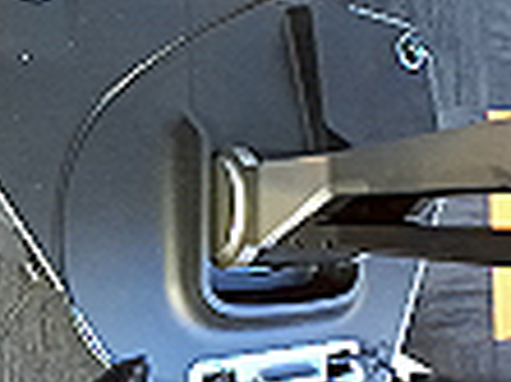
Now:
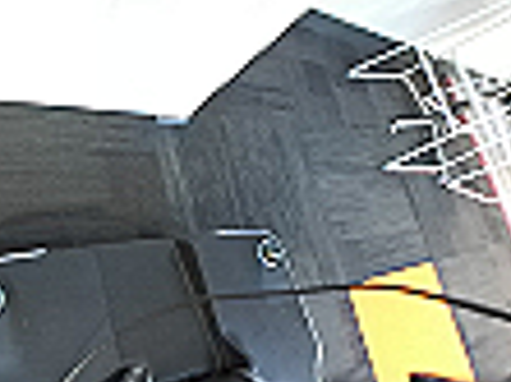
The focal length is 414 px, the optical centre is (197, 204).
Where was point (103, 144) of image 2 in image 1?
out of view
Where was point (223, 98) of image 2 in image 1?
out of view
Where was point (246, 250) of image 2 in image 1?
[382, 39]
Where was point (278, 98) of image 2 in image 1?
out of view
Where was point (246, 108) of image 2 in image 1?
out of view
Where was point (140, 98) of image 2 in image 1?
out of view
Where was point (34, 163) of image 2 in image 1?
out of view
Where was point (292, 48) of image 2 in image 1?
out of view
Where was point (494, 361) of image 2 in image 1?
out of view
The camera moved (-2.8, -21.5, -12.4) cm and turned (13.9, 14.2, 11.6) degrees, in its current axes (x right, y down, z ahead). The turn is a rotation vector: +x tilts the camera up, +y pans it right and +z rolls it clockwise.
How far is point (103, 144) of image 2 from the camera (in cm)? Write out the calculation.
Same point in image 1: out of view, so can't triangulate
Depth ≈ 104.6 cm
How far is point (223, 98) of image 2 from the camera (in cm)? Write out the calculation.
Same point in image 1: out of view, so can't triangulate
Depth ≈ 134.4 cm
